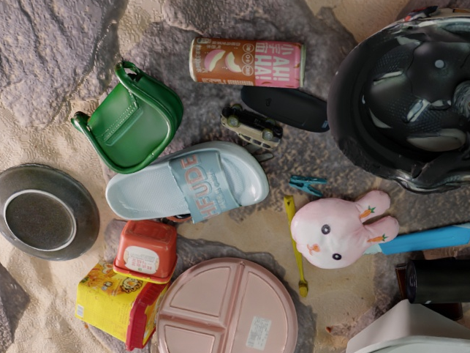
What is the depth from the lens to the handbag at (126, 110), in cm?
92.3
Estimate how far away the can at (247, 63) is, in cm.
87.1
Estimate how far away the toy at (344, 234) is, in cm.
101.7
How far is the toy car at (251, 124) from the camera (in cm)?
93.2
